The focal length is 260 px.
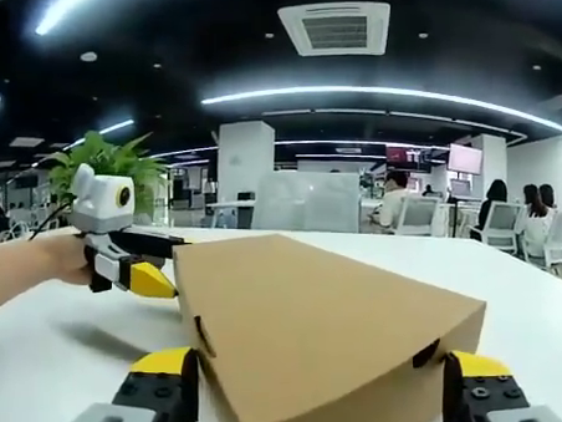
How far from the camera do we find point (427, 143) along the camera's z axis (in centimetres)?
510.5

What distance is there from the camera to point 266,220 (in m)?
1.098

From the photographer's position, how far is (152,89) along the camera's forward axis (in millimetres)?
3295

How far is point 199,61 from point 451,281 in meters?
3.397

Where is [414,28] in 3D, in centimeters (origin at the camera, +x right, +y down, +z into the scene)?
(124.4, -189.3, 189.0)

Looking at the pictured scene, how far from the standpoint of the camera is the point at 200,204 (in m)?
5.109

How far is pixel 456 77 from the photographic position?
8.587ft

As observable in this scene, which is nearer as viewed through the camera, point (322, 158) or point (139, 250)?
point (139, 250)

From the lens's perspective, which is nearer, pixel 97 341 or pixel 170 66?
pixel 97 341

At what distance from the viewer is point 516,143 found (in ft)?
13.370

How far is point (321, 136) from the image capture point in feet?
18.230

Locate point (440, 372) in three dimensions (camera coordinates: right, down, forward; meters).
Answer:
(0.076, 0.078, 0.091)

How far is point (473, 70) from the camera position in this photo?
2307 millimetres

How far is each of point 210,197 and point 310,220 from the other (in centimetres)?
440.3

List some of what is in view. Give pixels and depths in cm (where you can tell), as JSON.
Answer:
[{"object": "green plant", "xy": [105, 164], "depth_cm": 54.4}, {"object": "white table", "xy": [18, 364]}, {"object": "box", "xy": [304, 320], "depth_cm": 11.8}]

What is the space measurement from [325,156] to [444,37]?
386.8 centimetres

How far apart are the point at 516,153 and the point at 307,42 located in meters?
5.468

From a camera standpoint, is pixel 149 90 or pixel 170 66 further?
pixel 149 90
